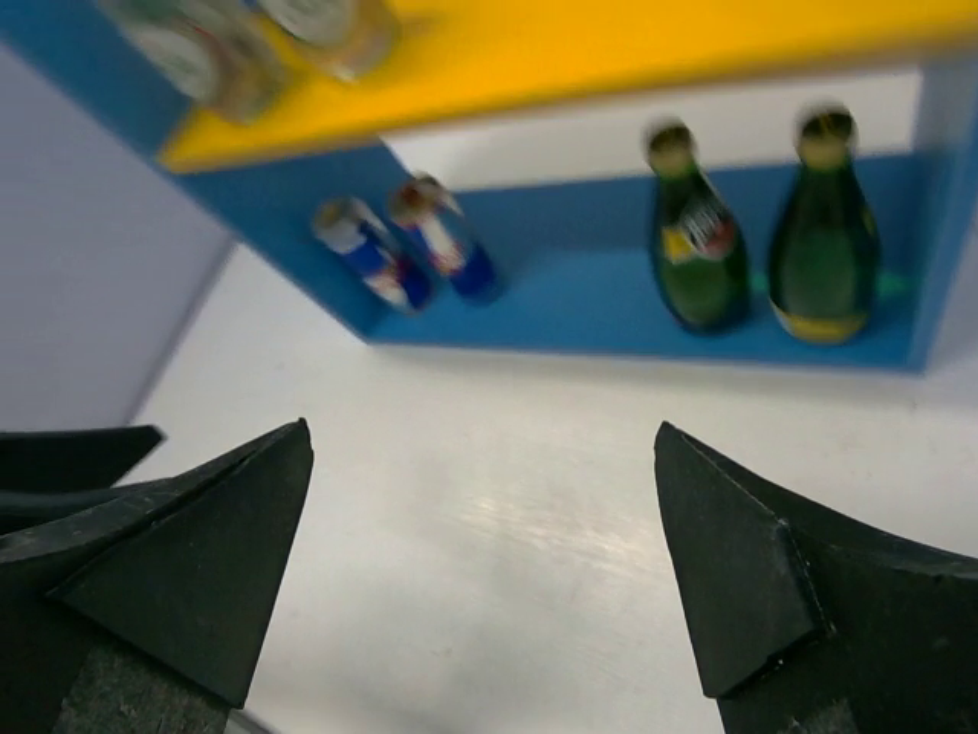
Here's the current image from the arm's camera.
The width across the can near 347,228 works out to 46 mm.
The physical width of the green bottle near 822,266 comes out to 55 mm.
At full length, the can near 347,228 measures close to 138 mm.
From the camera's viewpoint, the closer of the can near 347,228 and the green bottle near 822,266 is the green bottle.
